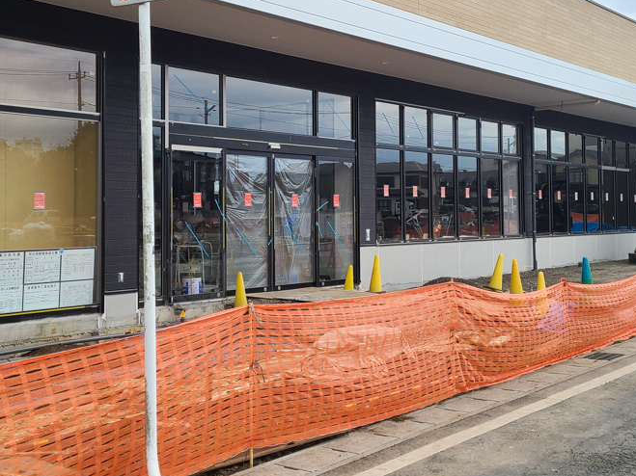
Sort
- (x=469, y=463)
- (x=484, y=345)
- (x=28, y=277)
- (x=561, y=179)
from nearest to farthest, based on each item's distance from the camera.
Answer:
(x=469, y=463) → (x=484, y=345) → (x=28, y=277) → (x=561, y=179)

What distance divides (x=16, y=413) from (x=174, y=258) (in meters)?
7.78

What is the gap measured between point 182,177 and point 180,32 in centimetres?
235

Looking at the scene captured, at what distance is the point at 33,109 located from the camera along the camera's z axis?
10.4 meters

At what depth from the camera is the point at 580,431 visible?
624 centimetres

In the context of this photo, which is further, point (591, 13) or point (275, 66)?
point (591, 13)

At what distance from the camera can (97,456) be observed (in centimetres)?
468

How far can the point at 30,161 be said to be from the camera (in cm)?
1053

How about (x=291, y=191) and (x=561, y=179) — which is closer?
(x=291, y=191)

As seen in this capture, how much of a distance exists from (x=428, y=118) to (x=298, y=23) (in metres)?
6.76

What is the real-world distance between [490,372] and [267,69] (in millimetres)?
7719

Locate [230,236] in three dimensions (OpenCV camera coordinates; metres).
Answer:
(-1.48, -0.04, 13.10)

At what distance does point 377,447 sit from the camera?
5.90m

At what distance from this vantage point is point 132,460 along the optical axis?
16.0ft

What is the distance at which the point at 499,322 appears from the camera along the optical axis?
8210 millimetres

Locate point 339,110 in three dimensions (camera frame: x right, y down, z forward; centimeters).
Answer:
(43, -258, 1530)

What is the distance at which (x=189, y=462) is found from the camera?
5.19 meters

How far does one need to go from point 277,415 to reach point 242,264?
24.9 ft

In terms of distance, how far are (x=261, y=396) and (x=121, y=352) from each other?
1.16 m

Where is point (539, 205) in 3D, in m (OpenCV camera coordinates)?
(6.37, -0.94, 21.79)

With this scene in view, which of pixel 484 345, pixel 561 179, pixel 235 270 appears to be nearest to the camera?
pixel 484 345

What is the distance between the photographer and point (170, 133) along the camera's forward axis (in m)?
12.0

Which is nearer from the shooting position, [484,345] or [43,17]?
[484,345]
